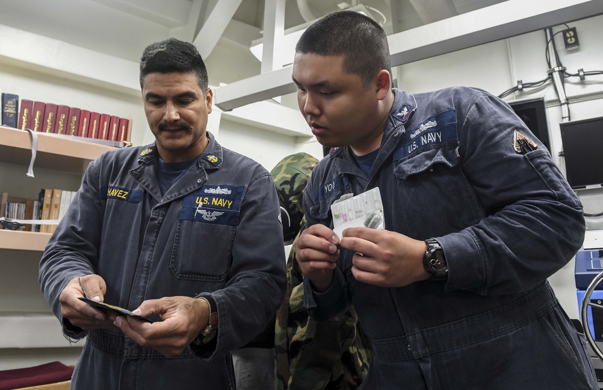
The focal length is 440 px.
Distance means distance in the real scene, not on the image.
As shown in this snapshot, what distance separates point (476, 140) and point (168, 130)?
3.27 ft

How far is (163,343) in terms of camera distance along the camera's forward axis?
102cm

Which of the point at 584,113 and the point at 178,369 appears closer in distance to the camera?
the point at 178,369

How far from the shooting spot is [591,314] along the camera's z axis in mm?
2654

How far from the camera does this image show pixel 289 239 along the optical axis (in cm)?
224

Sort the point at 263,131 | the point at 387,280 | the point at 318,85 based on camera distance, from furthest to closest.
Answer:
the point at 263,131 > the point at 318,85 > the point at 387,280

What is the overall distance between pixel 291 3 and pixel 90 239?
4.76 m

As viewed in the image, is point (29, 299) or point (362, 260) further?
point (29, 299)

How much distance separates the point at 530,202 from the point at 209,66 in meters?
4.52

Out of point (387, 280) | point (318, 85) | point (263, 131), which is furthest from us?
point (263, 131)

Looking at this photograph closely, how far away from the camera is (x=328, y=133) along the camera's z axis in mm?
1210

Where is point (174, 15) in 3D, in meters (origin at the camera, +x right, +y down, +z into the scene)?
(-1.33, -1.88, 4.60)

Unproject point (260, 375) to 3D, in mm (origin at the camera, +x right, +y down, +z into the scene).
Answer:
(-175, 774, 1886)

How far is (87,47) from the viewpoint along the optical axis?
407 centimetres

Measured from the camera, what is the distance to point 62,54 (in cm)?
361

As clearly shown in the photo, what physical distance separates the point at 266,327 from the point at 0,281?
243 cm

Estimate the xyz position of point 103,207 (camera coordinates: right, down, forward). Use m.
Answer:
(-0.68, 0.04, 1.50)

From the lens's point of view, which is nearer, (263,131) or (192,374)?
(192,374)

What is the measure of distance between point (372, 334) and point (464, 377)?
10.2 inches

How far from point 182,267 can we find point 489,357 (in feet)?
2.84

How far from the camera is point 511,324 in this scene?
3.11ft

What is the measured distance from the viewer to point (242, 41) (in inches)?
202

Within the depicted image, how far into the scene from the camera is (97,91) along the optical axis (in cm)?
394
